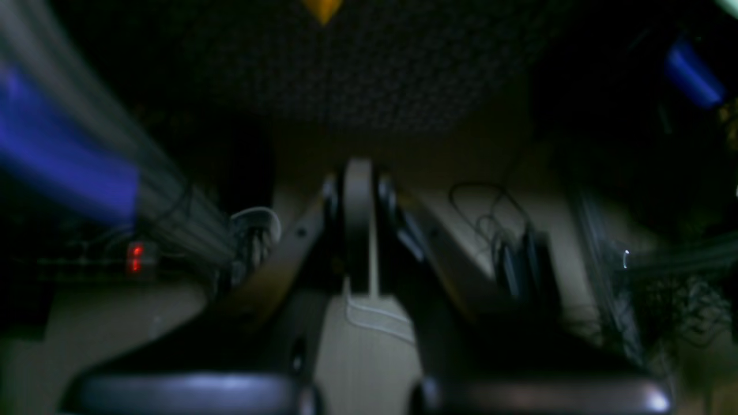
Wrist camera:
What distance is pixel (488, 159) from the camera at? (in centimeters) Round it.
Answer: 38 cm.
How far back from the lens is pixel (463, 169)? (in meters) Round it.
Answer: 0.37 m.
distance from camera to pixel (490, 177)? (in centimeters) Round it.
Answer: 37 cm.
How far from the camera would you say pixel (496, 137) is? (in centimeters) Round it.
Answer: 39 cm.
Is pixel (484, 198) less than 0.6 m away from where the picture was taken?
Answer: Yes.
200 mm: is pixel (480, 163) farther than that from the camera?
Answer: Yes.
